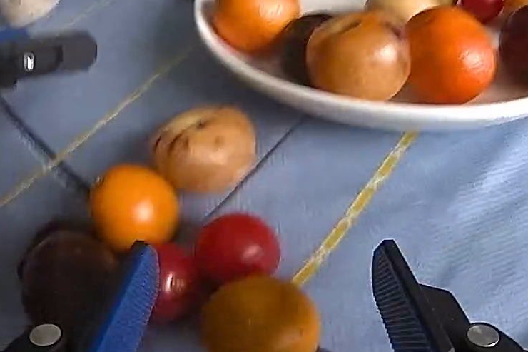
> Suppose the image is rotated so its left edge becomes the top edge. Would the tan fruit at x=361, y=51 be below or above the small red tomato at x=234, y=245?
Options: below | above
below
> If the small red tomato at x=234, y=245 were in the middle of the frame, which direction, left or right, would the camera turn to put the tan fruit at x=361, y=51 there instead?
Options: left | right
right
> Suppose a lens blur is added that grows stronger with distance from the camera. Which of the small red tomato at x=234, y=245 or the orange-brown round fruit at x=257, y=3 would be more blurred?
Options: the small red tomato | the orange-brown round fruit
the orange-brown round fruit
